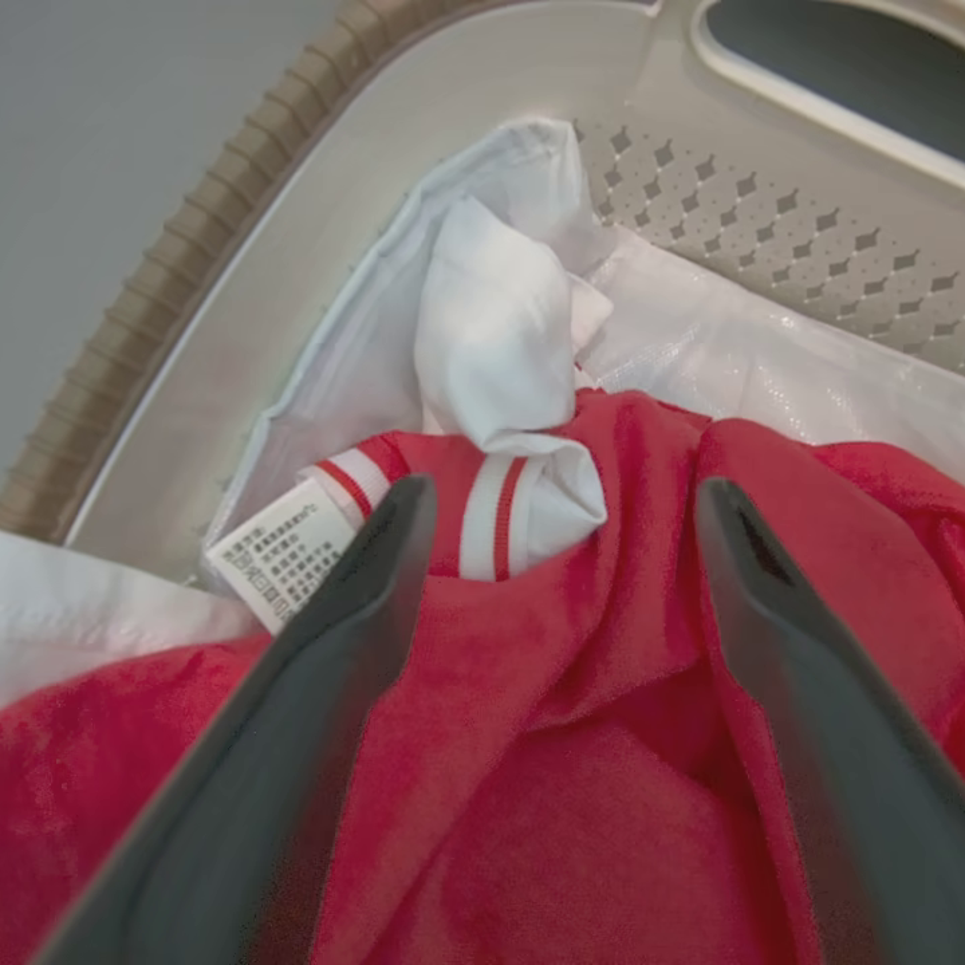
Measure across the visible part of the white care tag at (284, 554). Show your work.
Actual size ≈ 2.9 cm
Opposite edges: (239, 594), (338, 509)
Size in the image = √((338 − 239)² + (594 − 509)²) = 130 px
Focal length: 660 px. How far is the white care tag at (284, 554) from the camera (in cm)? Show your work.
Depth = focal length × actual size / size in the image = 660 × 2.9 / 130 = 14.7 cm
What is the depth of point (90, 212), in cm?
27.3
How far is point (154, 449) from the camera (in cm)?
14.1
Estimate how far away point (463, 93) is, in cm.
15.6
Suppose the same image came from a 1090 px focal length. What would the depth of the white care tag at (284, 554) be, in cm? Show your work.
Depth = focal length × actual size / size in the image = 1090 × 2.9 / 130 = 24.3 cm
